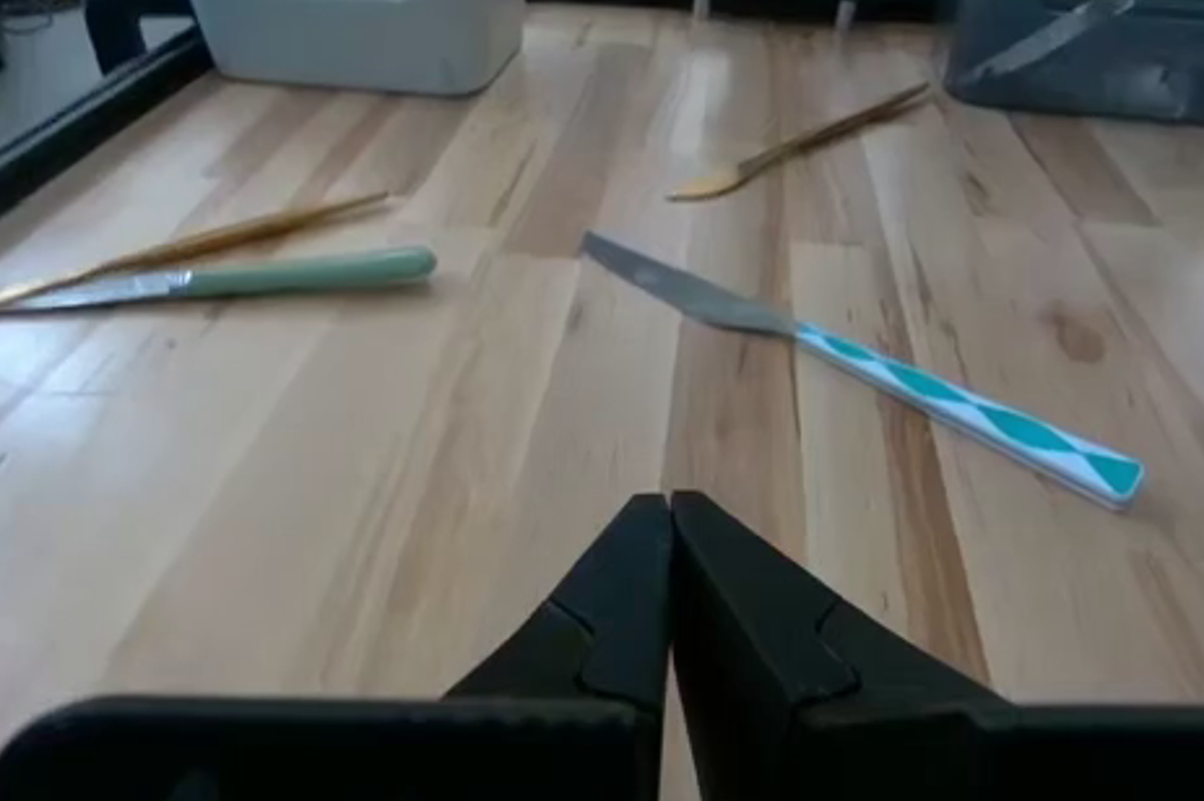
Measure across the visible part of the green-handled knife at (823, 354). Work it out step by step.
Actual size ≈ 22.3 cm
Edges: (587, 253), (1136, 489)
Size in pixels = sqrt((1136 - 587)^2 + (489 - 253)^2) = 598 px
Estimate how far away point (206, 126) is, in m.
0.476
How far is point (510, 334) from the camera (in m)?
0.324
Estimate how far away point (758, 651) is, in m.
0.067
